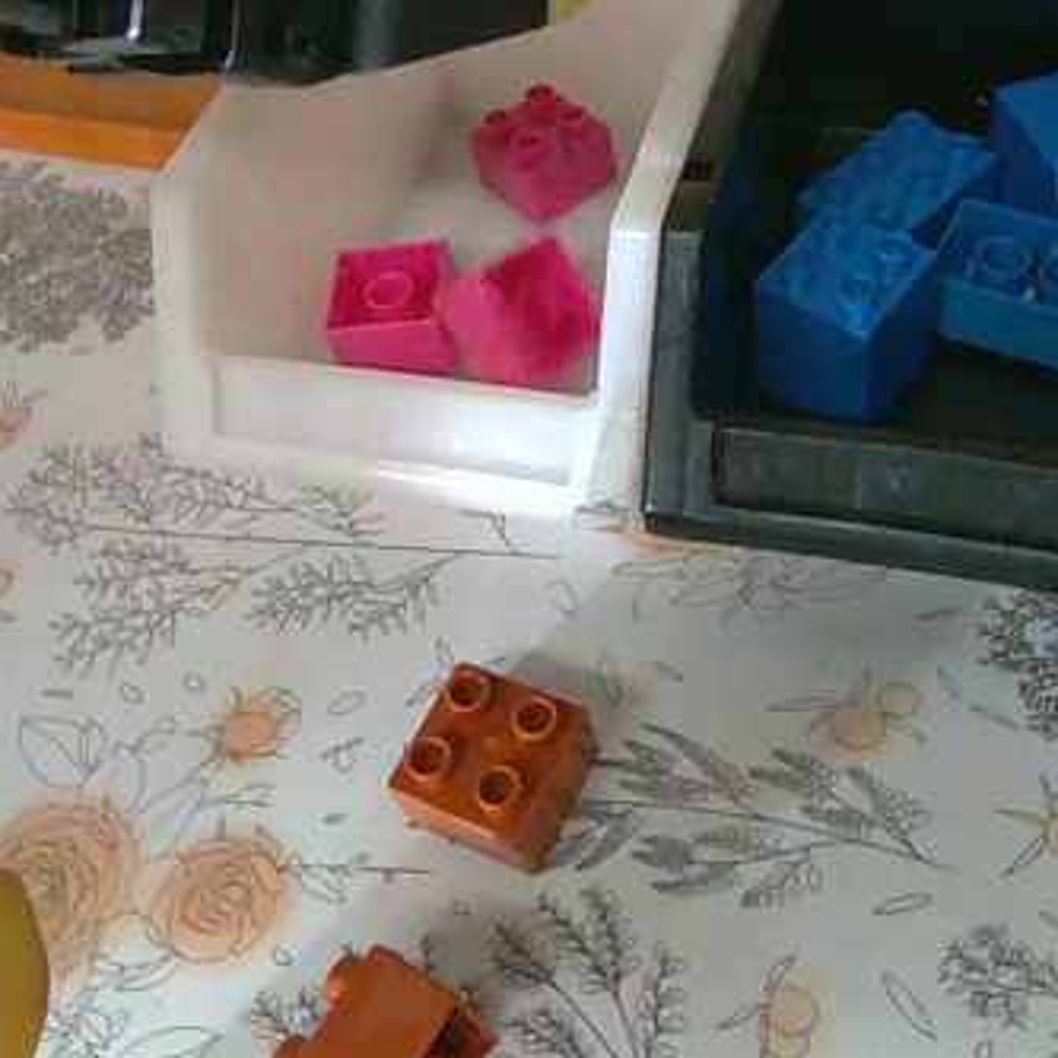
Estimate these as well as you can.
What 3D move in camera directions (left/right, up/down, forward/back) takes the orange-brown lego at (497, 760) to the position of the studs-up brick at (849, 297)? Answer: right 7.6 centimetres, up 9.7 centimetres and forward 2.8 centimetres
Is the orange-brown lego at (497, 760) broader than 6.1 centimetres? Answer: no
